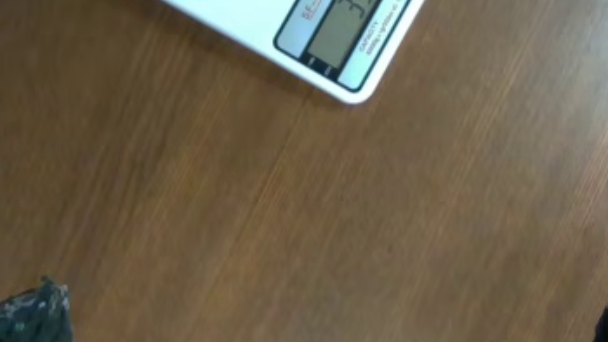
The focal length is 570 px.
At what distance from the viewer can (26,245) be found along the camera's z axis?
1.120ft

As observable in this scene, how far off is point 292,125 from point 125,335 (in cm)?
15.5

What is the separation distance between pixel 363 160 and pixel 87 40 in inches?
7.00

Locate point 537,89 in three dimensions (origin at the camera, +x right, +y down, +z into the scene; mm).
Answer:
(139, -49, 325)

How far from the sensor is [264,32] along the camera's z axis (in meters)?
0.308

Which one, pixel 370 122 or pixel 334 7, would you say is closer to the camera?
pixel 334 7

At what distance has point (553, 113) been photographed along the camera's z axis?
1.066 feet

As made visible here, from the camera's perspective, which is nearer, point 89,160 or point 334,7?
point 334,7

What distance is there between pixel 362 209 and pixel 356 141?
1.56 inches

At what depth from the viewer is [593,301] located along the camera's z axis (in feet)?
1.074

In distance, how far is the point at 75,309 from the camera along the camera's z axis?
34.1 cm

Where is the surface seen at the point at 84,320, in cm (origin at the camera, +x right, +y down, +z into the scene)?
(-12.6, 8.5, 34.1)

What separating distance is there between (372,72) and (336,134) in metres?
0.043

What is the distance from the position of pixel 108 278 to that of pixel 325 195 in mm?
134

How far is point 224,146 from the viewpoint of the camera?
334mm

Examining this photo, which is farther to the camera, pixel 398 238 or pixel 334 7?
pixel 398 238

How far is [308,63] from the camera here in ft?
1.020

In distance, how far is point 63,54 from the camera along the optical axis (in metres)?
0.338

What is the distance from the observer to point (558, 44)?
32.3 cm

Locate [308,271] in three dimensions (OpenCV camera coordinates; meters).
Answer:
(0.003, 0.058, 0.334)
